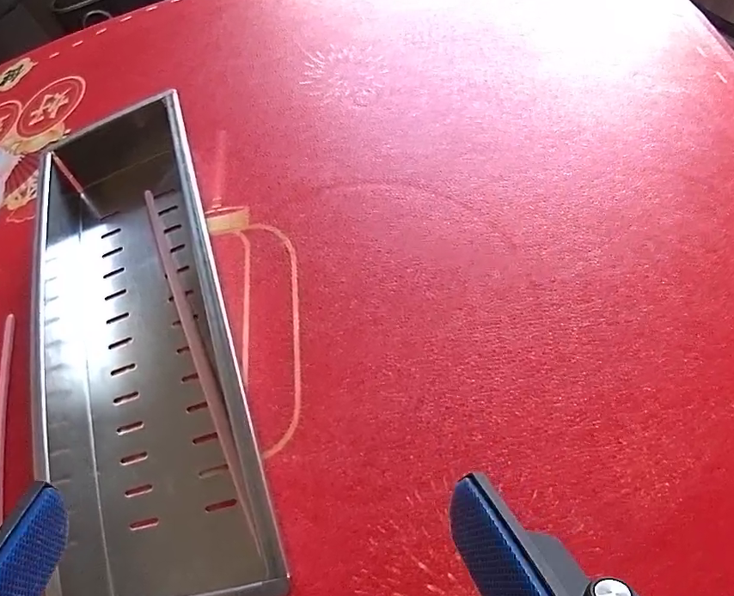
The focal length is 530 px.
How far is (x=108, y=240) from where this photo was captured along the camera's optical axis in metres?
0.285

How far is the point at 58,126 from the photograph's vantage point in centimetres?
36.0

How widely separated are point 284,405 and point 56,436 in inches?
4.01

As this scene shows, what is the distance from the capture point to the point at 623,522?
0.607 ft

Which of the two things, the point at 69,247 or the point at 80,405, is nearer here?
the point at 80,405

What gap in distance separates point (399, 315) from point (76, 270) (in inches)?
7.12

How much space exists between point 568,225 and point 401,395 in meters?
0.125

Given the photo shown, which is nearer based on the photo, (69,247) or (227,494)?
(227,494)

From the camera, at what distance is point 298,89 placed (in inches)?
13.19

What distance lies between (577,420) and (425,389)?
0.068 metres

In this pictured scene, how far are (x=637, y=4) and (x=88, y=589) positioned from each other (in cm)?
55.4

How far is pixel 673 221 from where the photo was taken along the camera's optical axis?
255 millimetres

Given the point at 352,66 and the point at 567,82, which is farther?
the point at 352,66

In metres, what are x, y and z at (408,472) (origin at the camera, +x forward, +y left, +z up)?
(0.205, -0.018, -0.069)

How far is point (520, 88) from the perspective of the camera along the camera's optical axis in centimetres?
31.6

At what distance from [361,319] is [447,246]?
0.189ft

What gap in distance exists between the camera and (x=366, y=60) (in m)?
0.345

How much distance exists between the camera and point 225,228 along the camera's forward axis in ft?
0.915

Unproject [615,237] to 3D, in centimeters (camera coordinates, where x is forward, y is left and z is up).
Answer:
(25.3, -13.0, 3.3)

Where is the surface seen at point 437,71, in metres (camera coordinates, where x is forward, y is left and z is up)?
(0.331, -0.052, 0.150)

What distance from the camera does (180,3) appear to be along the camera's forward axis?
1.439 ft

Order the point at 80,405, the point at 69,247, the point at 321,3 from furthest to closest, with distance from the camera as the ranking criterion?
the point at 321,3, the point at 69,247, the point at 80,405

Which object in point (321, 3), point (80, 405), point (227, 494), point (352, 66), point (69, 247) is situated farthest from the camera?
point (321, 3)
